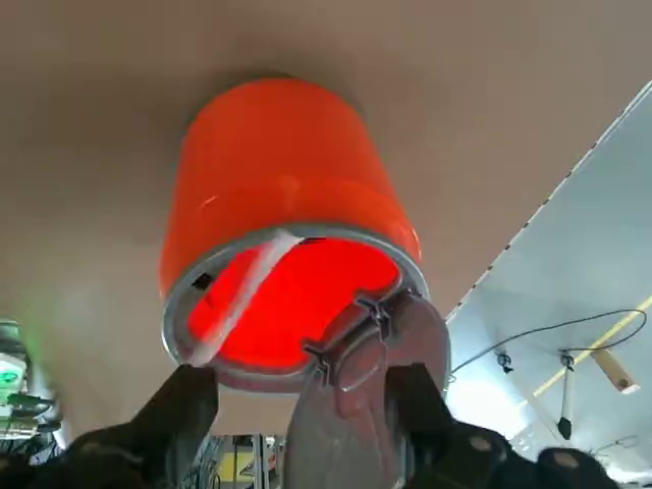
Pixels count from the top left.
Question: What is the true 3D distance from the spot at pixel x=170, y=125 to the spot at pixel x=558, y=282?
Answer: Roughly 2.00 m in a straight line.

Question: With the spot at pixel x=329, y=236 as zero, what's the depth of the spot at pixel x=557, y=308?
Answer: Looks like 1.81 m.

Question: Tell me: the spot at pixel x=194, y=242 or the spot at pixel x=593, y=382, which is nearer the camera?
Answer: It looks like the spot at pixel x=194, y=242 is nearer.

